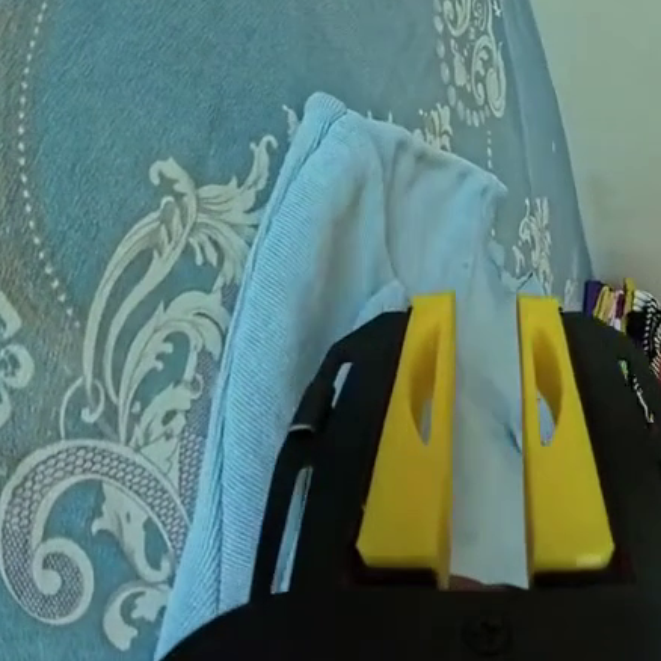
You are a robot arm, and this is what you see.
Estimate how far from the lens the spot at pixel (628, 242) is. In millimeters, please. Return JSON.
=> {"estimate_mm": 1242}
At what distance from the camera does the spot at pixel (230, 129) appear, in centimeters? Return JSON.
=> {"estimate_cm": 22.6}
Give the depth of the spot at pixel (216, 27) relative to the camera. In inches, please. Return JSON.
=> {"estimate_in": 8.1}
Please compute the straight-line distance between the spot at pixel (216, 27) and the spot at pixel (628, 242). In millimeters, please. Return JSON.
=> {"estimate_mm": 1548}
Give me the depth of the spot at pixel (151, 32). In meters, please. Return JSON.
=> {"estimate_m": 0.179}
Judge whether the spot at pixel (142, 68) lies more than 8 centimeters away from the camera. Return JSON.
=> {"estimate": true}
